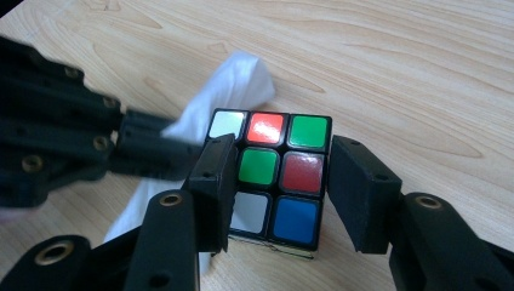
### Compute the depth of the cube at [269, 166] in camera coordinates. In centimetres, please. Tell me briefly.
Seen from the camera, the cube at [269, 166] lies at a depth of 9.6 cm.

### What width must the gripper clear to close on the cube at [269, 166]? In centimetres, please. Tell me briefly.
The estimated width of the cube at [269, 166] is 1.4 cm.

